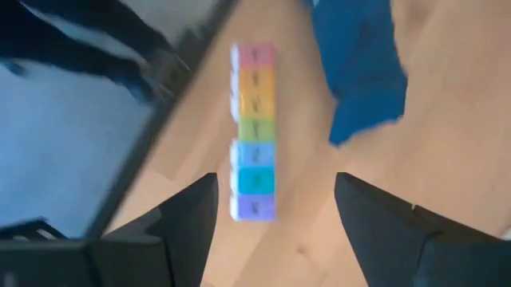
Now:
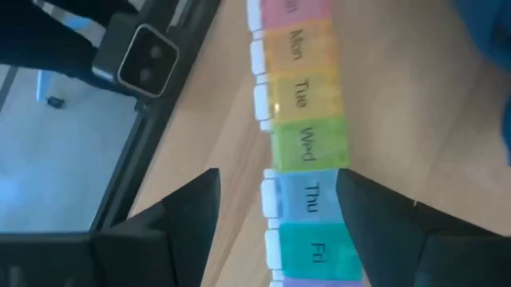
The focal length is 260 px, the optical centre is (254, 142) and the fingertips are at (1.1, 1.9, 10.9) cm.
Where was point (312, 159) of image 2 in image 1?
[257, 137]
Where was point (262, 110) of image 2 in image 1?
[235, 110]
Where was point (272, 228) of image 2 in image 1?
[235, 171]
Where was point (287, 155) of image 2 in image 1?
[245, 134]
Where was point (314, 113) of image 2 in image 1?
[261, 115]
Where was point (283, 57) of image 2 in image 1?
[248, 84]
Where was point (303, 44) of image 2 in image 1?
[259, 80]
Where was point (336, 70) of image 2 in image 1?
[274, 95]
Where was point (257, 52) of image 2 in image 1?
[235, 79]
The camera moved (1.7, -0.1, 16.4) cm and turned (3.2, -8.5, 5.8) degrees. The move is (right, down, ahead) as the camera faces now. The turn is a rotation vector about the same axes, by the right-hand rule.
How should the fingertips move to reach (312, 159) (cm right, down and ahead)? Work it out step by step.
Match in image 1: (257, 137)
Lens distortion: small
With the camera's turn undone = (257, 137) rotated by (-3.2, 8.5, -5.8) degrees = (296, 149)
Parallax in x = 296 - 312 = -16 px
Pixels from centre = 296 - 254 = 42 px
Depth = (focal length × move right - pixels from centre × move ahead) / parallax = (260 × 1.7 - 42 × 16.4) / (-16) = (442 - 688.8) / (-16) = -246.8 / (-16) = 15.4 cm
Right of the camera = (x - centre x) × depth / focal length = (312 - 254) × 15.4 / 260 = 3.4 cm
Down from the camera = (y - centre y) × depth / focal length = (159 - 142) × 15.4 / 260 = 1.0 cm
Offset = (right, down, depth) - fingertips = (3.4, 1.0, 15.4) - (1.1, 1.9, 10.9) = (2.3, -0.9, 4.5) cm
Is that point where the fingertips would close? no
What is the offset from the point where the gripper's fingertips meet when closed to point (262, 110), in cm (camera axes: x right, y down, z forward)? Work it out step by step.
Match in image 1: (235, 110)
Lens distortion: small
With the camera's turn undone = (235, 110) rotated by (-3.2, 8.5, -5.8) degrees = (271, 125)
Parallax in y = 125 - 110 = 15 px
Pixels from centre = 125 - 142 = -17 px
Depth = (focal length × move down - pixels from centre × move ahead) / parallax = (260 × (-0.1) - (-17) × 16.4) / 15 = (-26 - (-278.8)) / 15 = 252.8 / 15 = 16.9 cm
Right of the camera = (x - centre x) × depth / focal length = (262 - 254) × 16.9 / 260 = 0.5 cm
Down from the camera = (y - centre y) × depth / focal length = (110 - 142) × 16.9 / 260 = -2.1 cm
Offset = (right, down, depth) - fingertips = (0.5, -2.1, 16.9) - (1.1, 1.9, 10.9) = (-0.6, -4.0, 6.0) cm
Is that point where the fingertips would close? no
